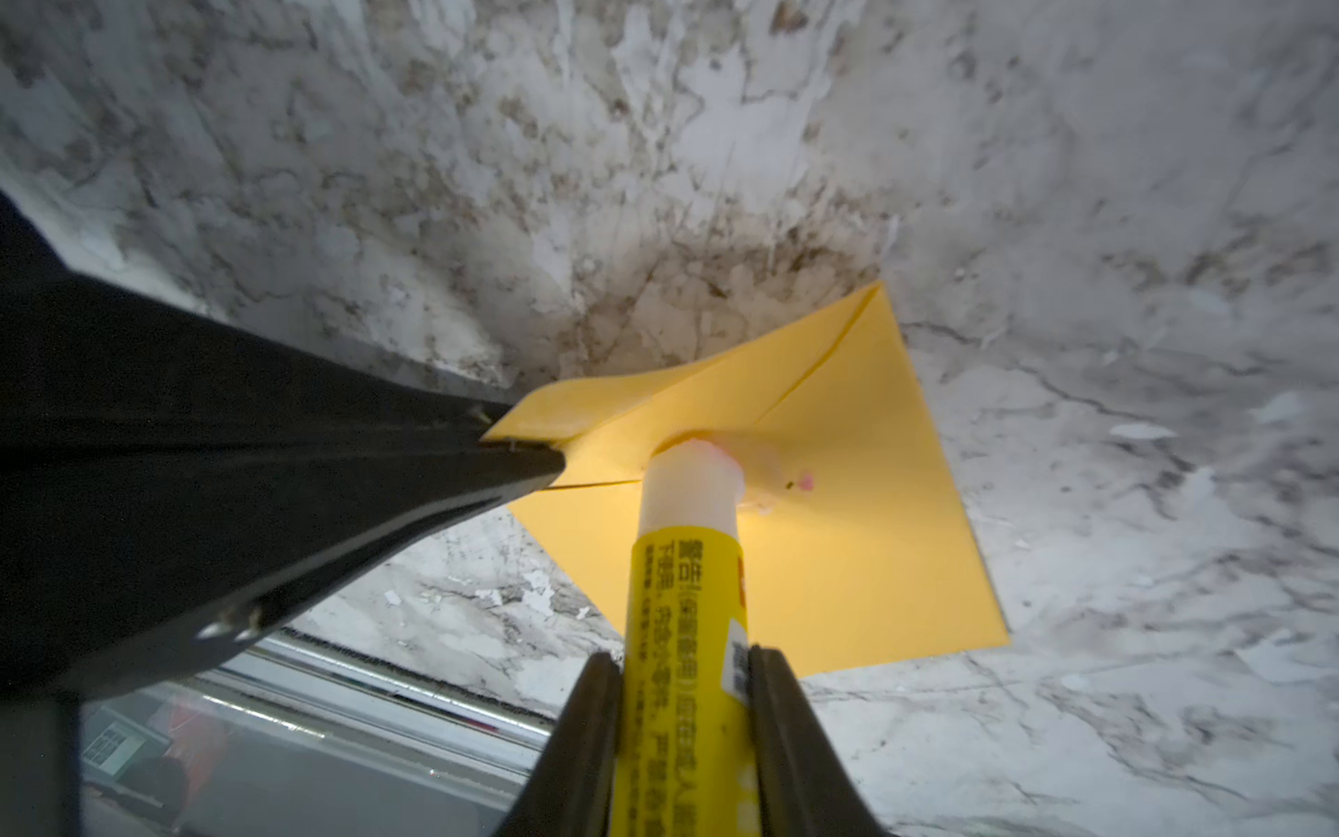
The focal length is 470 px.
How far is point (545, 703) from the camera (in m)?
0.195
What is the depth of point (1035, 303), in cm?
8.9
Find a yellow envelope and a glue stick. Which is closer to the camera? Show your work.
Yellow envelope: at (862, 562), depth: about 12.4 cm
Glue stick: at (685, 774), depth: about 5.9 cm
Comparison: 5.9 < 12.4
Closer: glue stick
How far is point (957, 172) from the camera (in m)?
0.081
